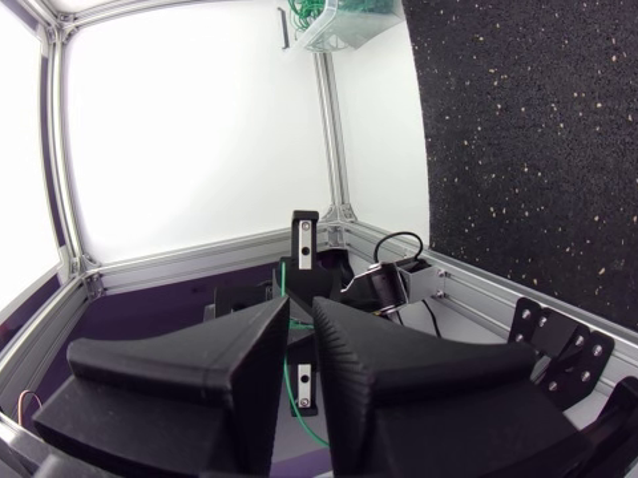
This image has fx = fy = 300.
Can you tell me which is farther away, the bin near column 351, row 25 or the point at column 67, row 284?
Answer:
The point at column 67, row 284.
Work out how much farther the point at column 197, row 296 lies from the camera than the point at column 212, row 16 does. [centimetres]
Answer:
216.7 centimetres.
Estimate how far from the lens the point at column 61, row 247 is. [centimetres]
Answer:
55.8 centimetres.
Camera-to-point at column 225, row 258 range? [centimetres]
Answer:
74.8 centimetres.
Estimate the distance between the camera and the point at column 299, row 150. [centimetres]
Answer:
79.9 centimetres.
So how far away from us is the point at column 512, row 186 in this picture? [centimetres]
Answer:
34.0 centimetres.
